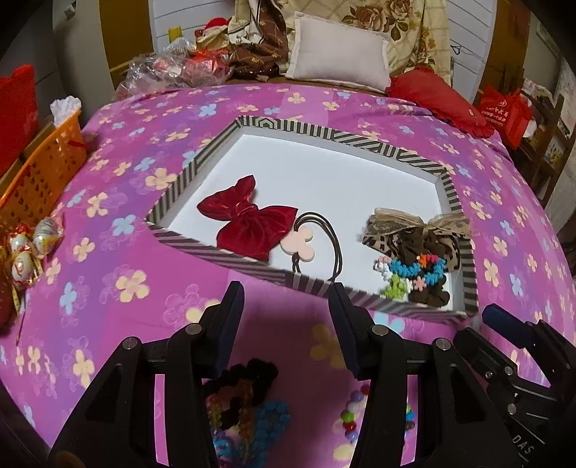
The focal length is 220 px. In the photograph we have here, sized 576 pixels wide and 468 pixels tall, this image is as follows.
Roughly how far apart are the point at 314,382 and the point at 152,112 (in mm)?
640

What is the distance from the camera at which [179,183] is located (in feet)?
0.73

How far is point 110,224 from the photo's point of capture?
22.6 cm

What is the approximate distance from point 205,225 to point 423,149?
1.368 feet

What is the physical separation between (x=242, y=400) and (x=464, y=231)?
25.8cm

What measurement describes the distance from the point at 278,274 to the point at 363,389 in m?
0.12

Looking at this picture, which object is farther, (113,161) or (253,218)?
(113,161)

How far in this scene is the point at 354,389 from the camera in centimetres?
14.1

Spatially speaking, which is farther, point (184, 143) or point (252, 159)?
point (184, 143)

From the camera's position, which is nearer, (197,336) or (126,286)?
(197,336)

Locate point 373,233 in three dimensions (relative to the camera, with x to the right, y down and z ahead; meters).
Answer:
(0.089, -0.003, 0.213)

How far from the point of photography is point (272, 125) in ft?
1.01

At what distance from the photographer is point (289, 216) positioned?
0.21 m

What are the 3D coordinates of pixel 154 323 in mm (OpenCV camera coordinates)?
(-119, 80, 166)

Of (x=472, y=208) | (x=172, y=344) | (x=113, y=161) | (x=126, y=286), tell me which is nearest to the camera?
(x=172, y=344)

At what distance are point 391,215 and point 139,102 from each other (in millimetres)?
739

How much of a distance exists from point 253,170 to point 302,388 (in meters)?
0.25

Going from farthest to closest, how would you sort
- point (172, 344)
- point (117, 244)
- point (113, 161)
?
point (113, 161), point (117, 244), point (172, 344)

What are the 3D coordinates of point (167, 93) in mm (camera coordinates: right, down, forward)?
(-373, -452, 528)

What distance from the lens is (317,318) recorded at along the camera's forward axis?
0.581 feet

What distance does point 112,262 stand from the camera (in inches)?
7.75

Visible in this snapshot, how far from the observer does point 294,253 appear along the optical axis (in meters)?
0.21

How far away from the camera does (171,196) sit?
0.21 meters
